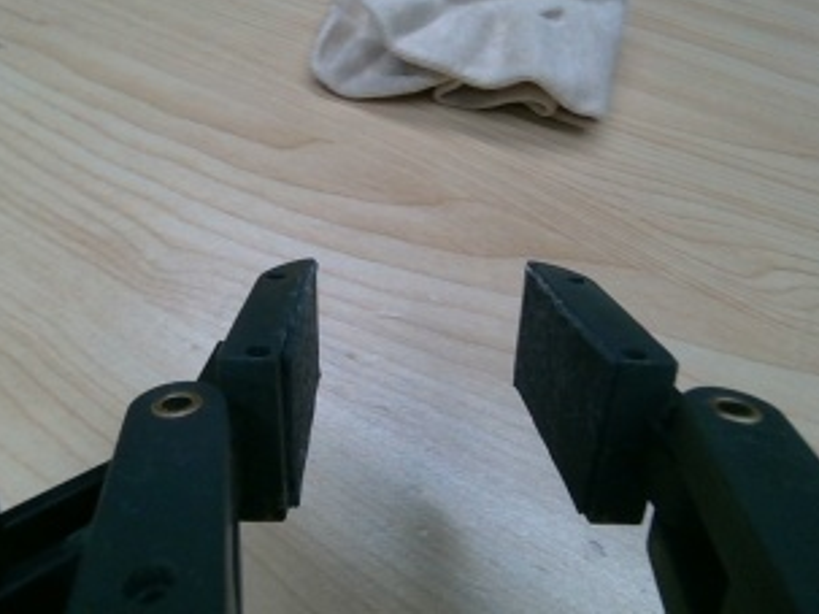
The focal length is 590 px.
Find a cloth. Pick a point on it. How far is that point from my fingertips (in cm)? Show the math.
Where the fingertips would meet: at (418, 323), depth ≈ 11.2 cm
Cloth: at (485, 33), depth ≈ 20.8 cm
Forward = object depth - fingertip depth = 20.8 - 11.2 = 9.6 cm
Right of the fingertips ≈ 3.1 cm
Down from the fingertips ≈ -9.7 cm
Straight-line distance = sqrt(forward^2 + right^2 + down^2) = sqrt(9.6^2 + 3.1^2 + (-9.7)^2) = 14.0 cm
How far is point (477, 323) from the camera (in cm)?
16.2
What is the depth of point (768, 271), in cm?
18.2
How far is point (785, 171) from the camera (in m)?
0.213
